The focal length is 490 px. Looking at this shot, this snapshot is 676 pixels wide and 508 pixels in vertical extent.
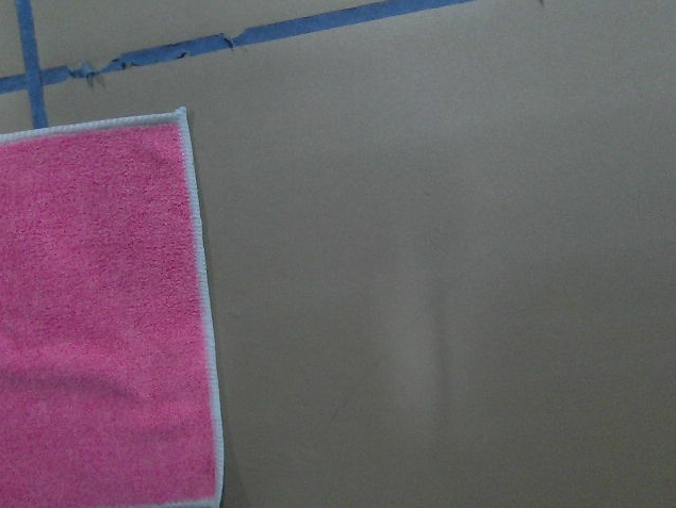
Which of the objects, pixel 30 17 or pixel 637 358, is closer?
pixel 637 358

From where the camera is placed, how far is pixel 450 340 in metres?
0.29

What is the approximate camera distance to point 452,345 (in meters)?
0.29

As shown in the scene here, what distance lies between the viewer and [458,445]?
290mm

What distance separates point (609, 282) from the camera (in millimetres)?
284

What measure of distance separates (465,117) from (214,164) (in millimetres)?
154

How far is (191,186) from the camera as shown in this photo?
30.3 cm

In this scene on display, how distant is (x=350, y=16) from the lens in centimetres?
29.7

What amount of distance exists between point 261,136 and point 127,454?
21.0 cm

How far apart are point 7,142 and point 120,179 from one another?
80 millimetres

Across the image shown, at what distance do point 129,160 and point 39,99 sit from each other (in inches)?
2.86

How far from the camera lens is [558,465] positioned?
0.29m

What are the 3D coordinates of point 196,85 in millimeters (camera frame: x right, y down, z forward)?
(-88, -104, 305)

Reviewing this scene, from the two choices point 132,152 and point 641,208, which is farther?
point 132,152

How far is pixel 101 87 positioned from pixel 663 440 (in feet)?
1.31

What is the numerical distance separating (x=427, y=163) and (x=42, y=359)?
26.5cm

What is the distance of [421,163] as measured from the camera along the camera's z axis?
0.961 ft

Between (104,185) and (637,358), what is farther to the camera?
(104,185)

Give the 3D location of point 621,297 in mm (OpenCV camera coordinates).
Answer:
(163, 25, 283)

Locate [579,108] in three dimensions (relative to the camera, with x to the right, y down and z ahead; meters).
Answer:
(0.141, -0.085, 0.285)

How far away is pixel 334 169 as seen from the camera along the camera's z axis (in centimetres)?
29.7
